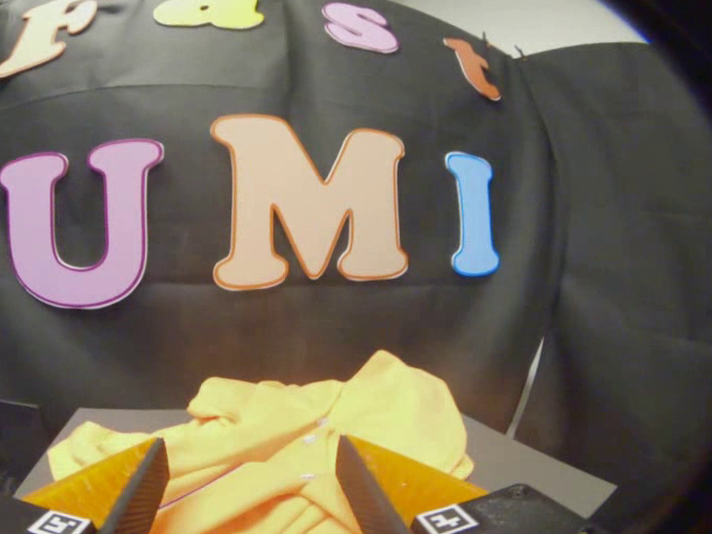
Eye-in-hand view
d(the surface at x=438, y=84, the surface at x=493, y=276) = 49.3cm.
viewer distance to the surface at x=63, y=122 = 36.5cm.
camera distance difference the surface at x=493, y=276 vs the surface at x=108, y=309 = 28.9cm.
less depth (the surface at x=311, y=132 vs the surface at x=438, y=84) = The surface at x=311, y=132.
